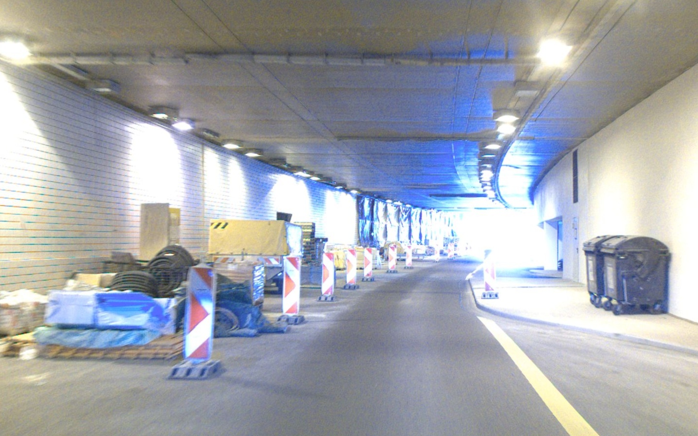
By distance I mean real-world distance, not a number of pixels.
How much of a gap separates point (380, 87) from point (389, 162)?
15.3 meters

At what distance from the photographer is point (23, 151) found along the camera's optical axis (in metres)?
14.3

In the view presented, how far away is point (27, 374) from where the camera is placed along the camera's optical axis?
351 inches

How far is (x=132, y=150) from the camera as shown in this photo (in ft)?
62.8

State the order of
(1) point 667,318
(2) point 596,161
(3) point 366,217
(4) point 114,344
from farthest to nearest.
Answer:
(3) point 366,217 > (2) point 596,161 > (1) point 667,318 > (4) point 114,344

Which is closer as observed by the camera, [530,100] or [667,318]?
[667,318]

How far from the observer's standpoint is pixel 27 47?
1288 cm

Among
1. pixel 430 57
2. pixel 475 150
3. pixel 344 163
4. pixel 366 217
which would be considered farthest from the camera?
pixel 366 217

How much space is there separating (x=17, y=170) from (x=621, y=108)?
12.6 m

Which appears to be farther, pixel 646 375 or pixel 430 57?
pixel 430 57

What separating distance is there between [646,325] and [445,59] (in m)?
5.44

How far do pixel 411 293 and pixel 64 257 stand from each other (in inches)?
413

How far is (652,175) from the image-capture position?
53.3 feet

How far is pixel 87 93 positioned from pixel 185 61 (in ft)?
13.3

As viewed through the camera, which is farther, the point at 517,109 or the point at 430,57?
the point at 517,109

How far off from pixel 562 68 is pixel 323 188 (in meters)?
30.7

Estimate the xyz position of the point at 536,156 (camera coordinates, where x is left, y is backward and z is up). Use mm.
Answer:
(-6855, -28500, 2147)

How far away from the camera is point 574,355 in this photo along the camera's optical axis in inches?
421

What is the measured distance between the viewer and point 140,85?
16.5 meters

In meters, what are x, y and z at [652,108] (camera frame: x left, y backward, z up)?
(-6.35, -16.19, 2.20)

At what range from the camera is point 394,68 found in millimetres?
14238

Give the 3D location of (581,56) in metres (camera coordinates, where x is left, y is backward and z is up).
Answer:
(-3.87, -12.96, 2.56)

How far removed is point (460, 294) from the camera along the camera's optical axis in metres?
22.6
